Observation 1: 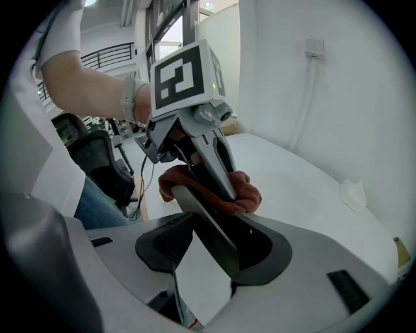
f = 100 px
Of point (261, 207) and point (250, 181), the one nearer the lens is point (261, 207).
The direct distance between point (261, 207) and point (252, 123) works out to 50.3 centimeters.
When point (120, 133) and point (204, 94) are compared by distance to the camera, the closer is point (204, 94).
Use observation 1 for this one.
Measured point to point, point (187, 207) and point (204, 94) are 11.3 centimeters apart.
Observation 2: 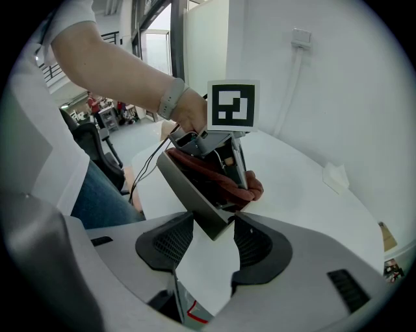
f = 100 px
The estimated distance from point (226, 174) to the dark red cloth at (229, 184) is 1.9 centimeters.
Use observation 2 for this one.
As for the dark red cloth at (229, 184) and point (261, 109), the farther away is point (261, 109).
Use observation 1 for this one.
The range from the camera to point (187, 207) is 9.7 centimeters.
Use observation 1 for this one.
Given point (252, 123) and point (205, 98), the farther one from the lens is point (252, 123).
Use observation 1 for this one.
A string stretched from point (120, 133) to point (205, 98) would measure 371.9 centimeters.
